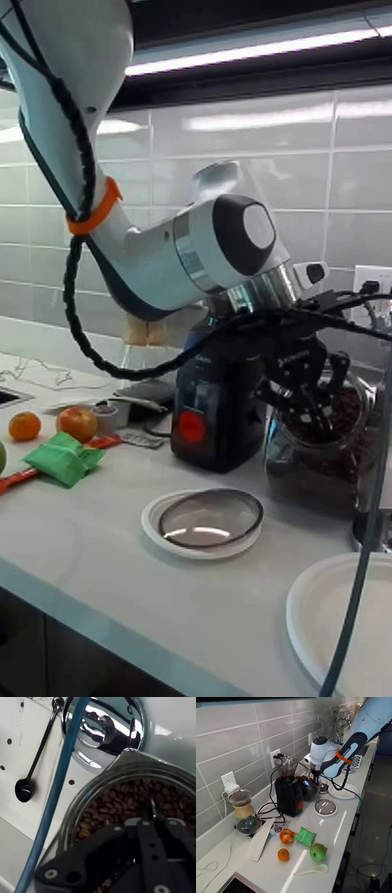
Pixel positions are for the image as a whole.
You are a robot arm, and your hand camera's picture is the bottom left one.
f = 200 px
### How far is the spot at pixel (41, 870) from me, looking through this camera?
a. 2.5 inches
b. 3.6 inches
b. 3.6 inches

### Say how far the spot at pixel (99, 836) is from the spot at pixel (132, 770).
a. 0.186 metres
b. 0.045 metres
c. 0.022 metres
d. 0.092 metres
d. 0.092 metres

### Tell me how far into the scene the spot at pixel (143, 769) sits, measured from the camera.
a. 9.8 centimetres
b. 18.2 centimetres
b. 18.2 centimetres

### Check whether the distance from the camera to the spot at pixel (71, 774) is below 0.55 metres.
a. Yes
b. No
a. Yes

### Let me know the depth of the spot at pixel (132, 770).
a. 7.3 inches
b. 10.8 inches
a. 7.3 inches

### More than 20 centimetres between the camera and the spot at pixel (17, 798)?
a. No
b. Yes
b. Yes

